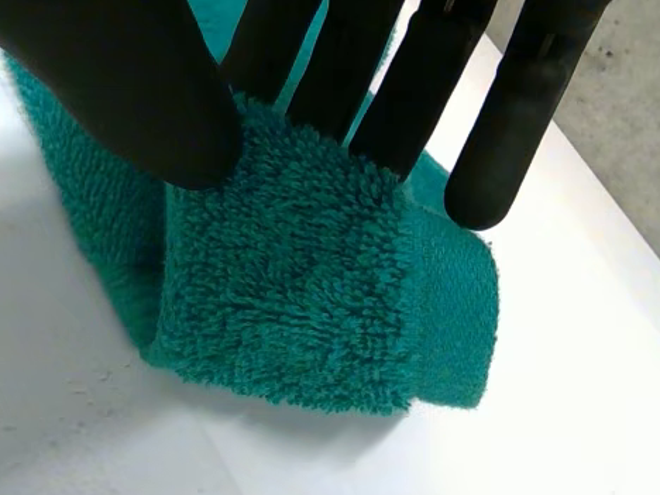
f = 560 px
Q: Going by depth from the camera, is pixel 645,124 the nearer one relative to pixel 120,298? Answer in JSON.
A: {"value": false}
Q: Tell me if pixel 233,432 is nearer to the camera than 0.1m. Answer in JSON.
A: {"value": false}
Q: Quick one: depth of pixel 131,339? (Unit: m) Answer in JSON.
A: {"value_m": 0.138}
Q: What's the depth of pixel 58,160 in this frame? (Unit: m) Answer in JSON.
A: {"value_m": 0.144}
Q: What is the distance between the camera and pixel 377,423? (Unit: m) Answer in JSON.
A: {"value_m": 0.180}
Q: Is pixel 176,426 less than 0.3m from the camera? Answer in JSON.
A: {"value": true}
